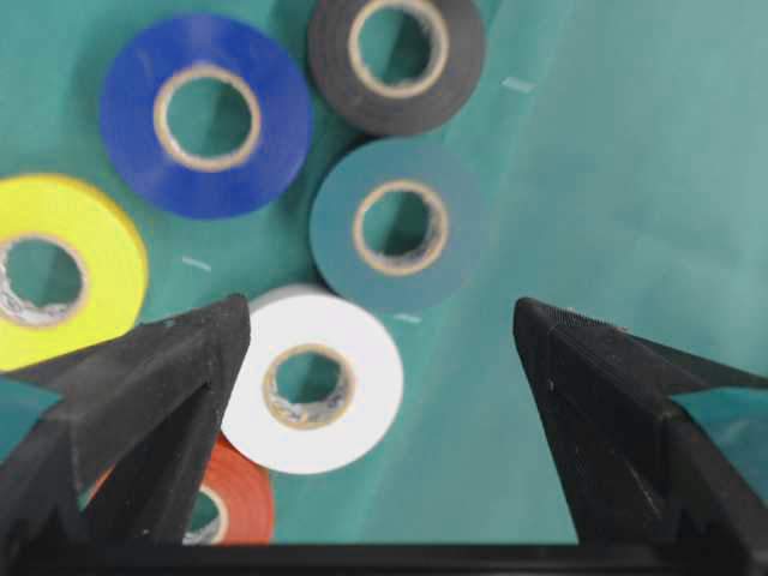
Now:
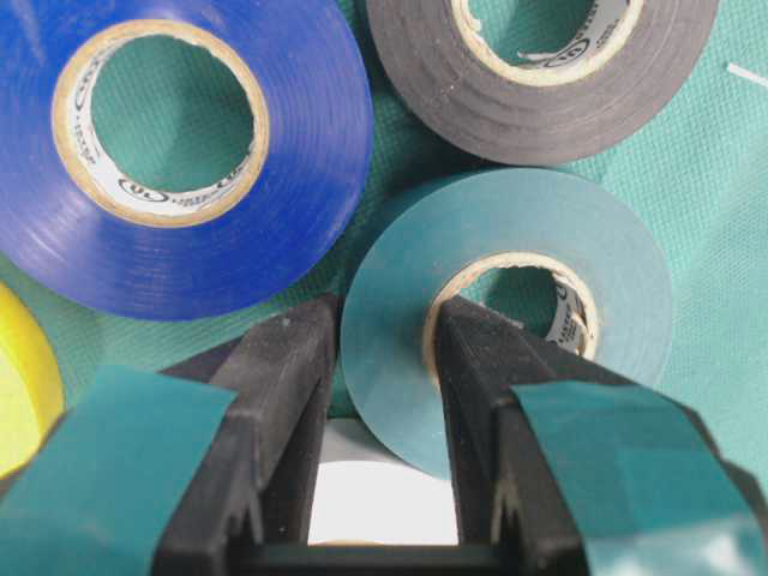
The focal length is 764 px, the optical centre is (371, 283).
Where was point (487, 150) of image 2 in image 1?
[378, 130]
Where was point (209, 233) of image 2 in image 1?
[231, 172]
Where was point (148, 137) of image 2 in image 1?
[196, 127]
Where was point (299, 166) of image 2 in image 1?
[277, 136]
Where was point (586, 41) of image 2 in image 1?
[425, 70]
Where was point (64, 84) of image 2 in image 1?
[159, 97]
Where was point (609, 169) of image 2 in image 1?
[447, 136]
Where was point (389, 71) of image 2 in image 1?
[321, 87]
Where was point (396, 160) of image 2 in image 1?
[330, 137]
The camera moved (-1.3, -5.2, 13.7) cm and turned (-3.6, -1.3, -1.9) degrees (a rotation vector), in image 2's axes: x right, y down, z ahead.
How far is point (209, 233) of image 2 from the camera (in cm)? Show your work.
Same point in image 1: (231, 172)
Lens distortion: small
Corrected for the turn = (231, 172) rotated by (3.6, 1.3, 1.9) degrees = (252, 119)
Disparity in y = 119 - 233 = -114 px
Pixels from centre = 119 - 283 = -164 px
Depth = (focal length * move down - pixels from centre * move ahead) / disparity = (764 * (-5.2) - (-164) * 13.7) / (-114) = (-3972.8 - (-2246.8)) / (-114) = -1726 / (-114) = 15.1 cm
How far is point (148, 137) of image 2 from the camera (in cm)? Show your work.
Same point in image 1: (196, 127)
Lens distortion: small
Corrected for the turn = (196, 127) rotated by (3.6, 1.3, 1.9) degrees = (218, 72)
Disparity in x = 218 - 148 = 70 px
Pixels from centre = 218 - 371 = -153 px
Depth = (focal length * move right - pixels from centre * move ahead) / disparity = (764 * (-1.3) - (-153) * 13.7) / 70 = (-993.2 - (-2096.1)) / 70 = 1102.9 / 70 = 15.8 cm
